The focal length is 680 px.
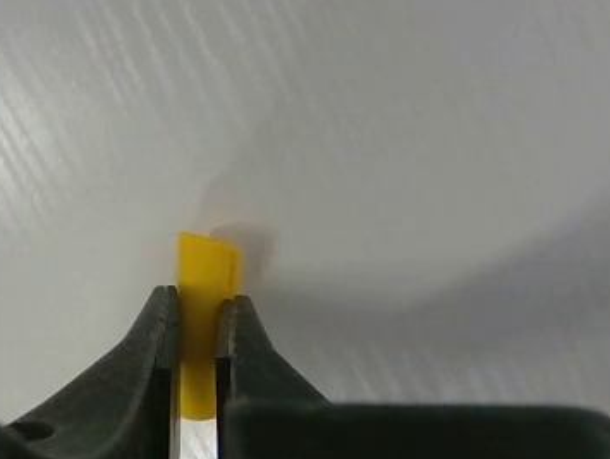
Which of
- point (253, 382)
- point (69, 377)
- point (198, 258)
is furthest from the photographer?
point (69, 377)

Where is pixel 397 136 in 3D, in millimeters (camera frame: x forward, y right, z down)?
(148, 20, -20)

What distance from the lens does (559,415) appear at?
0.036 metres

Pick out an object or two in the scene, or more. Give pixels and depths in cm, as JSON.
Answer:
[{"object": "small yellow pen cap", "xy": [208, 263], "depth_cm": 14.1}]

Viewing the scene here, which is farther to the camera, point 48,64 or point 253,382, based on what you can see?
point 48,64

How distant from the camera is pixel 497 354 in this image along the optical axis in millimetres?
154

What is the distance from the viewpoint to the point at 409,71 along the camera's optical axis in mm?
146

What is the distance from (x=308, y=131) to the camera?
0.490 ft

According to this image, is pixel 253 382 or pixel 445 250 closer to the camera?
pixel 253 382

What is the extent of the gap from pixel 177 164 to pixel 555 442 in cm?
12.7

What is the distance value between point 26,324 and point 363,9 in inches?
4.27

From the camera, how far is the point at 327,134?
149 millimetres

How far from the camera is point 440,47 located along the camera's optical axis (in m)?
0.145

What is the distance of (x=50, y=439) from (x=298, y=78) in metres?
0.099

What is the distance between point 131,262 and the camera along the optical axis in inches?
6.17

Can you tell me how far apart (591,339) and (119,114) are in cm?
11.6

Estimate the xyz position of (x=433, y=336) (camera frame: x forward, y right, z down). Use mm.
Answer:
(155, 28, 24)

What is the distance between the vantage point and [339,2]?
0.145 meters
